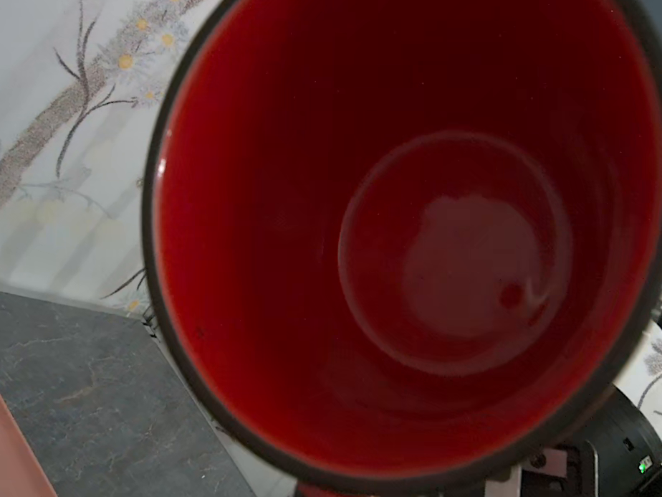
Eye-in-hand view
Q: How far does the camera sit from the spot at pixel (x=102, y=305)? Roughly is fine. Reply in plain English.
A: It's 86 centimetres away.
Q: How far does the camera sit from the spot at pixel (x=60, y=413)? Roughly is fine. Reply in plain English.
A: It's 55 centimetres away.
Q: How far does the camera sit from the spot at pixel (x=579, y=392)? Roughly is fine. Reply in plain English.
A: It's 6 centimetres away.
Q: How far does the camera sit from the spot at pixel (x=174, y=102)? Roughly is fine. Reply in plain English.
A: It's 8 centimetres away.
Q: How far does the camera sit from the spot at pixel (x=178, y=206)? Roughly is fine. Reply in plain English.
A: It's 8 centimetres away.
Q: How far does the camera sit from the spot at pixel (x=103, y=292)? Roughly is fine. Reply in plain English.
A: It's 85 centimetres away.
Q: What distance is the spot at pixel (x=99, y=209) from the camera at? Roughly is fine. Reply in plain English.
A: Roughly 74 centimetres from the viewpoint.
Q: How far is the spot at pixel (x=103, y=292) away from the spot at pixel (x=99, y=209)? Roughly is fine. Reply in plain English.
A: Around 17 centimetres.
